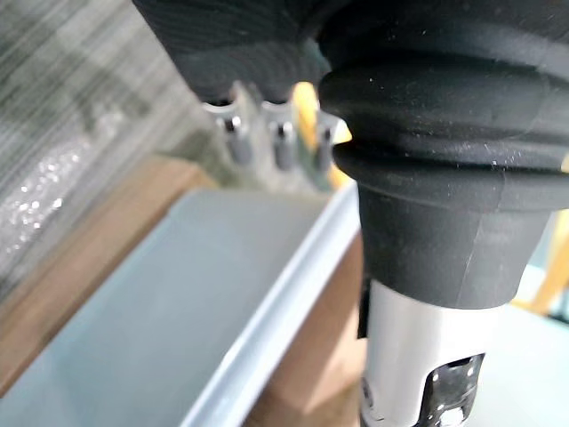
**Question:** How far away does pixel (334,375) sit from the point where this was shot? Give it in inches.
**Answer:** Pixel (334,375) sits about 7.3 inches away.

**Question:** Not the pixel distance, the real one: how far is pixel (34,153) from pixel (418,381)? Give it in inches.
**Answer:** The distance is about 21.4 inches.

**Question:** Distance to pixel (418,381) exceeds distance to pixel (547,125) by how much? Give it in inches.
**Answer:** Roughly 1.4 inches.

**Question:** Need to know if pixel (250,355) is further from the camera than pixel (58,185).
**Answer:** no

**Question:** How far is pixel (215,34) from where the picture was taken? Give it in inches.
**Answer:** The depth is 3.0 inches.

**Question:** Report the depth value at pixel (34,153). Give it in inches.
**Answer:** It's about 15.5 inches away.

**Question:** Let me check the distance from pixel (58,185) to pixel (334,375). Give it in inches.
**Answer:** About 19.3 inches apart.

